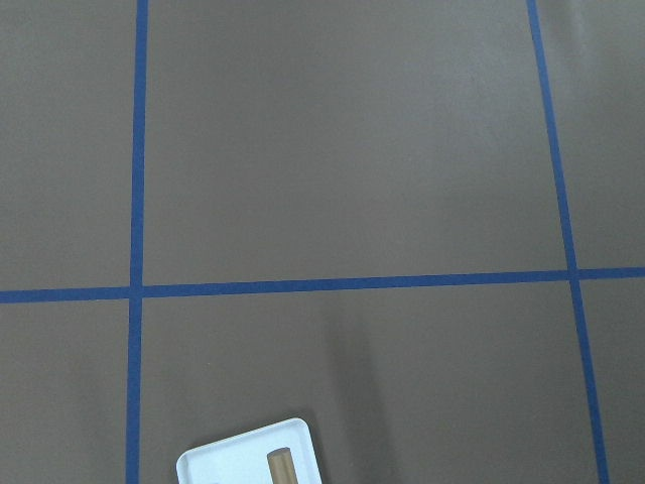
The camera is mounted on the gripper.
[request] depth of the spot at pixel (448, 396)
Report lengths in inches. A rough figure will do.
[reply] Looking through the camera, the spot at pixel (448, 396) is about 16 inches away.
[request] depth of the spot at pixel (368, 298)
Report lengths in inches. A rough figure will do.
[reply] Looking through the camera, the spot at pixel (368, 298) is about 16 inches away.
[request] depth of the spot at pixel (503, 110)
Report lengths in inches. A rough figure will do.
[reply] Looking through the camera, the spot at pixel (503, 110) is about 19 inches away.
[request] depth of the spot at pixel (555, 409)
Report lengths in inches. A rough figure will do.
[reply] Looking through the camera, the spot at pixel (555, 409) is about 16 inches away.
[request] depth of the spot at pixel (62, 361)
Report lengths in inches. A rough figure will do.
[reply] Looking through the camera, the spot at pixel (62, 361) is about 14 inches away.
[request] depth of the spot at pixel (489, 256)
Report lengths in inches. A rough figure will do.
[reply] Looking through the camera, the spot at pixel (489, 256) is about 17 inches away.
